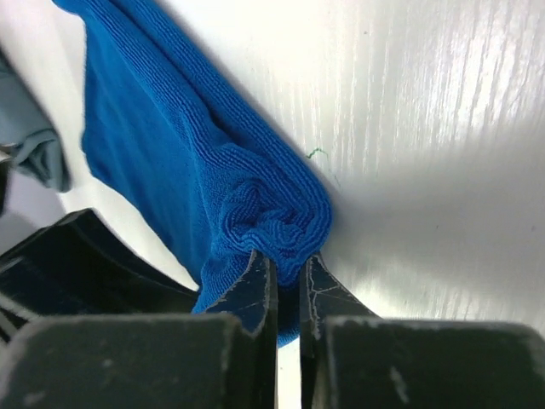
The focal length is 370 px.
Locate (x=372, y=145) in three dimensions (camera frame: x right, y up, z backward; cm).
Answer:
(3.1, 1.9, -11.4)

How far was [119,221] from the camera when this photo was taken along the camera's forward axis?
390 millimetres

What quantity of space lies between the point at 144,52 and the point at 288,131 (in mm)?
81

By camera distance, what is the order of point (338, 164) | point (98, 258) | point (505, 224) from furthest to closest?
point (98, 258) > point (338, 164) > point (505, 224)

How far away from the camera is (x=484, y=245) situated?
9.8cm

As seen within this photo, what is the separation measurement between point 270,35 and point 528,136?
0.088 meters

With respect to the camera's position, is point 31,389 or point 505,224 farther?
point 505,224

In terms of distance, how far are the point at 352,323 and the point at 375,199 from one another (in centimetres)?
9.3

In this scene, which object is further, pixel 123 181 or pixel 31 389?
pixel 123 181

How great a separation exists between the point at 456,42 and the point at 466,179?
0.034 metres

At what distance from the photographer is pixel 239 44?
0.142 metres

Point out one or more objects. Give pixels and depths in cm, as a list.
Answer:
- royal blue towel (174, 162): 20.1 cm
- teal-grey cloth (3, 94): 46.1 cm

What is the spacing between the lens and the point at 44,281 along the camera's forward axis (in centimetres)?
19.7

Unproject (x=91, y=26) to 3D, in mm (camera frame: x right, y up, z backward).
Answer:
(-99, 98, -208)

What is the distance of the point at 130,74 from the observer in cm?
19.7

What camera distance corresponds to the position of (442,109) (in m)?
0.092

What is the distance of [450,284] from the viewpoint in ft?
0.366

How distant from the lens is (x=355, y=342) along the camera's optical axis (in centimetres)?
3.2
